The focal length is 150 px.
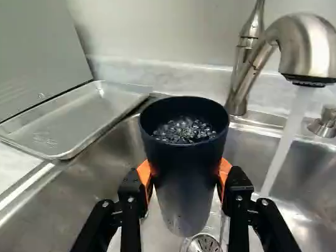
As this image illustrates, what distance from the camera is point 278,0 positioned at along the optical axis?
306 mm

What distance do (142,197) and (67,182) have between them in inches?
8.87

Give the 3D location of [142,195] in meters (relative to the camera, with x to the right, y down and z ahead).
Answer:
(-0.022, 0.059, 0.127)

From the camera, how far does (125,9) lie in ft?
1.475

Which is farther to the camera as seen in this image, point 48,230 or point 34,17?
point 34,17

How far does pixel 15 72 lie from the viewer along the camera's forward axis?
36.6 centimetres

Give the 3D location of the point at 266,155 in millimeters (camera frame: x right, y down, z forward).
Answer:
(231, 71, 327)

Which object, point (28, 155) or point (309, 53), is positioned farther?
point (28, 155)

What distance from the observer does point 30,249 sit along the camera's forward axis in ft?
0.769

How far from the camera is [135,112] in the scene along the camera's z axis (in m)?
0.414

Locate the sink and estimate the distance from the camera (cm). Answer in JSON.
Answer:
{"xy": [71, 204], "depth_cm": 29.4}

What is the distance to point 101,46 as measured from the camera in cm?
54.7

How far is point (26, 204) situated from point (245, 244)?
299 mm

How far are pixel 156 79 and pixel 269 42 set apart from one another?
14.13 inches

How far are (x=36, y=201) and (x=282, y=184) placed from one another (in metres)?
0.492

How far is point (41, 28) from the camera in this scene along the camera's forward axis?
1.287 feet

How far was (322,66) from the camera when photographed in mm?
104

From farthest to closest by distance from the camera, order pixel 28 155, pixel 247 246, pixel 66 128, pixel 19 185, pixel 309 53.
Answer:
pixel 66 128, pixel 28 155, pixel 19 185, pixel 309 53, pixel 247 246

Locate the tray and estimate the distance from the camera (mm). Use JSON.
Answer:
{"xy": [77, 123], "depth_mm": 385}
